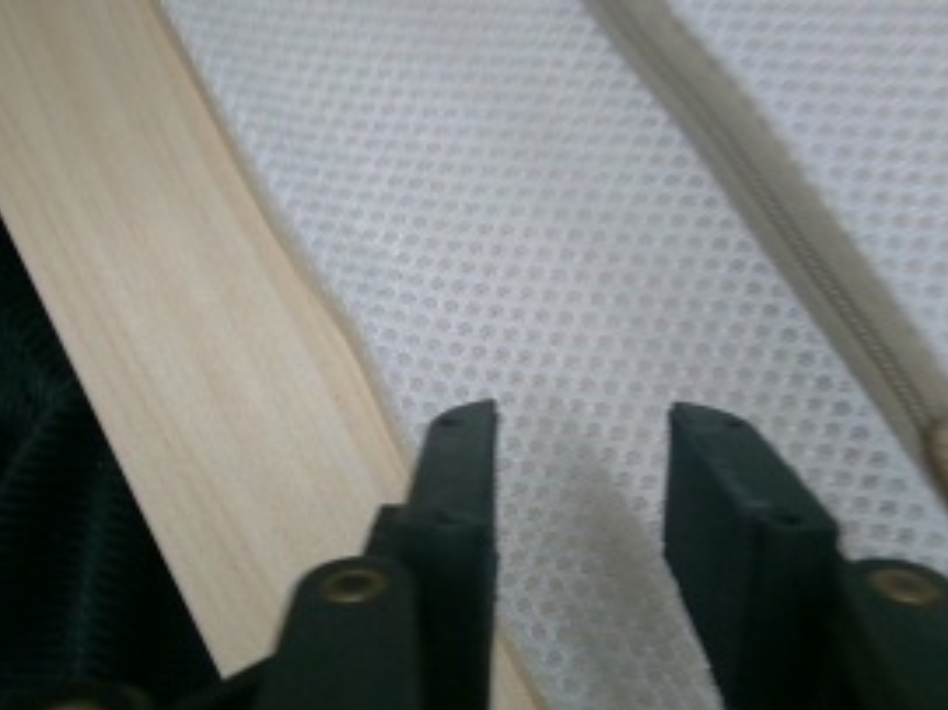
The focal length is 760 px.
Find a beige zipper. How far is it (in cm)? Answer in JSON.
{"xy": [946, 435], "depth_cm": 12.7}
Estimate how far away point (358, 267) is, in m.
0.15
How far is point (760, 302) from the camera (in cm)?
13.4
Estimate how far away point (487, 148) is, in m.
0.15
